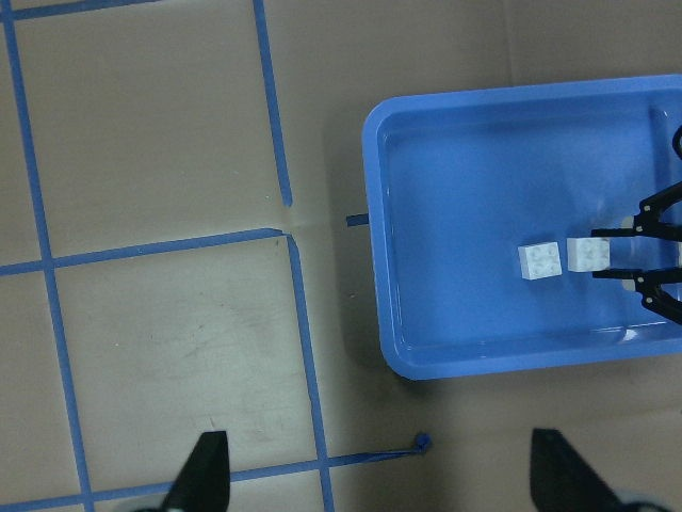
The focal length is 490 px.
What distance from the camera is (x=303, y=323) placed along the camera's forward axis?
0.497 metres

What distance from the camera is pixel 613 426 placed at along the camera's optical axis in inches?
20.10

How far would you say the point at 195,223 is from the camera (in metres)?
0.490

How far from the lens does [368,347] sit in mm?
500

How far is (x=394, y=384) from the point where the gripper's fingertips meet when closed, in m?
0.352

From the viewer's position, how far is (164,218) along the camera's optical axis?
48.9cm

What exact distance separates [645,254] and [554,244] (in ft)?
0.346

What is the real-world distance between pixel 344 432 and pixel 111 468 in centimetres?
23.9

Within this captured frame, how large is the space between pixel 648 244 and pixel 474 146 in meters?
0.205

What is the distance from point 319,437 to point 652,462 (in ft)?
1.149

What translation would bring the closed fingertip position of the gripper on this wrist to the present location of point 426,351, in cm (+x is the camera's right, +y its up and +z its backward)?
(6.9, -3.8, -33.3)

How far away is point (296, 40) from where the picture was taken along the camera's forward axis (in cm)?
48.4

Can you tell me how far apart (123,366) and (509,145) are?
17.55 inches

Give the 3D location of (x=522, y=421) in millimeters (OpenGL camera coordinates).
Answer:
(182, -172, -508)

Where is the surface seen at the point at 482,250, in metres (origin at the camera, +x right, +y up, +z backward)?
(0.137, 0.005, -0.497)

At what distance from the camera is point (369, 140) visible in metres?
0.458

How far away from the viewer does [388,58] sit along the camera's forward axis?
19.17 inches

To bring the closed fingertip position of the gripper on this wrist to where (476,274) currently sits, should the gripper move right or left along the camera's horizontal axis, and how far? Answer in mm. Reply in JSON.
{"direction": "right", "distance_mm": 121}

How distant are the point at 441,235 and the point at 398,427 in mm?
201

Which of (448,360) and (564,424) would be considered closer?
(448,360)

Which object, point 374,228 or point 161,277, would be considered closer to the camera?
point 374,228

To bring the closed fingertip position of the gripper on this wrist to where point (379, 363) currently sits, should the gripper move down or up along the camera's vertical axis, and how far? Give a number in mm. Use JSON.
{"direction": "down", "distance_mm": 51}

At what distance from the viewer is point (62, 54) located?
0.479 m

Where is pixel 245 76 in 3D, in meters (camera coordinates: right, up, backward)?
(-0.098, 0.176, -0.484)
